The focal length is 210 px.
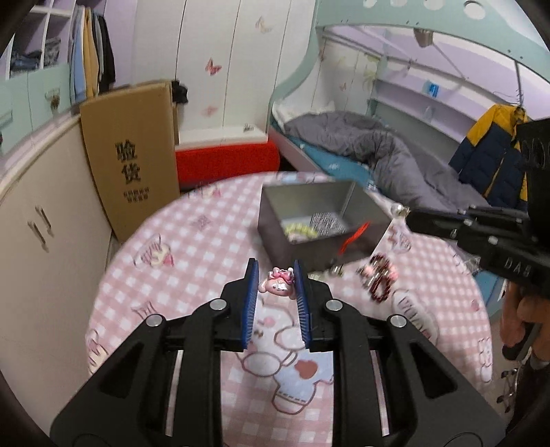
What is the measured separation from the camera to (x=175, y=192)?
103.1cm

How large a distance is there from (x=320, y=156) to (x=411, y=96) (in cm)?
127.0

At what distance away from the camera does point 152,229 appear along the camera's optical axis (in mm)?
256

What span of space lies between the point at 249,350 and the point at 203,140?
138.9cm

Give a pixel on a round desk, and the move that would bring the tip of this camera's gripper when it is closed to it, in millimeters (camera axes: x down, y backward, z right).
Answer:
[192, 240], offset (1, -124, -107)

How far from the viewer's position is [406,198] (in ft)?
2.544

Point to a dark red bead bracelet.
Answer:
(378,280)

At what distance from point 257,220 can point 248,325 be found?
0.758 ft

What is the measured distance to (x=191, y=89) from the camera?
128.4cm

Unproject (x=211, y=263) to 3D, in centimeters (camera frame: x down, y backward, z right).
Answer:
(5.9, -23.4, -7.6)

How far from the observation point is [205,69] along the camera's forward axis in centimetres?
122.9

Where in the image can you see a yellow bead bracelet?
(302,229)

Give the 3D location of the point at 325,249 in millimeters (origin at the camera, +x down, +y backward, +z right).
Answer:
(39, -218, 51)

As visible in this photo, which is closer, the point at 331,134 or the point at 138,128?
the point at 138,128

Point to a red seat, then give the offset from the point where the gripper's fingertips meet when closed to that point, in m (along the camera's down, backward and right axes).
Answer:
(227,160), offset (-0.392, -1.278, -0.341)

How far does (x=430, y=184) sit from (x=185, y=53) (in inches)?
72.06

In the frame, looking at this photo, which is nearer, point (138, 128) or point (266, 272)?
point (266, 272)

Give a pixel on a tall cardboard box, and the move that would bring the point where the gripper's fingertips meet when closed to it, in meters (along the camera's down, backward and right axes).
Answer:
[131, 154], offset (-0.299, -0.652, -0.667)

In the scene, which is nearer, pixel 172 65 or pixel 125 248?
pixel 125 248

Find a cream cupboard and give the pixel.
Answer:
(52, 240)

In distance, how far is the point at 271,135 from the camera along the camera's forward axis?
166.6cm

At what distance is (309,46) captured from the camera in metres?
1.353

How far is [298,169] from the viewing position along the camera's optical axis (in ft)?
4.558
